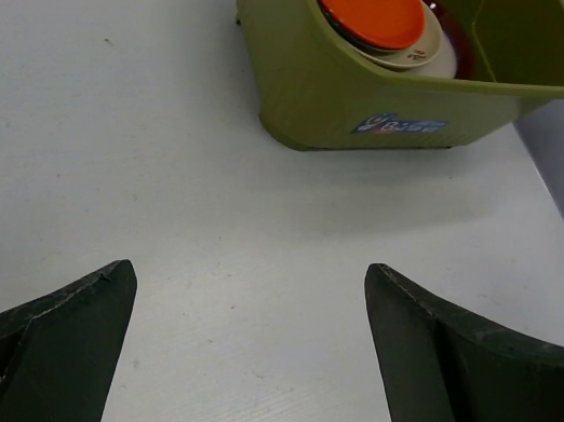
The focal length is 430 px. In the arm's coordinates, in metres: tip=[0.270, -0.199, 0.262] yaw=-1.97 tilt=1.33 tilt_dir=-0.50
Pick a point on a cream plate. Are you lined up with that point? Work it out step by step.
Cream plate: pixel (417, 56)
Where the gripper would land if it went straight down: (141, 353)
Error right in the picture: about 0.252 m
Error up in the picture: about 0.331 m
Picture right, in the arm's axes = (cos(yaw), sin(yaw)) = (cos(-1.97), sin(-1.97)) = (-0.389, -0.921)
Picture up, in the arm's axes = (-sin(yaw), cos(yaw)) = (0.921, -0.389)
Move = error right * picture right + error up * picture up = 0.252 * (-0.389, -0.921) + 0.331 * (0.921, -0.389) = (0.207, -0.361) m
Goal = tip + move = (0.270, -0.199) + (0.207, -0.361) = (0.477, -0.560) m
Distance to move = sqrt(0.207^2 + (-0.361)^2) = 0.416 m
Lined up (within 0.02 m)? 0.416 >= 0.02, so no
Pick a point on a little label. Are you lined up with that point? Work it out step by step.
Little label: pixel (398, 125)
Where the gripper would land if it went straight down: (141, 353)
Error right in the picture: about 0.222 m
Error up in the picture: about 0.235 m
Picture right, in the arm's axes = (cos(yaw), sin(yaw)) = (cos(-1.97), sin(-1.97)) = (-0.389, -0.921)
Picture up, in the arm's axes = (-sin(yaw), cos(yaw)) = (0.921, -0.389)
Move = error right * picture right + error up * picture up = 0.222 * (-0.389, -0.921) + 0.235 * (0.921, -0.389) = (0.130, -0.296) m
Goal = tip + move = (0.270, -0.199) + (0.130, -0.296) = (0.400, -0.495) m
Distance to move = sqrt(0.130^2 + (-0.296)^2) = 0.323 m
Lined up (within 0.02 m)? 0.323 >= 0.02, so no
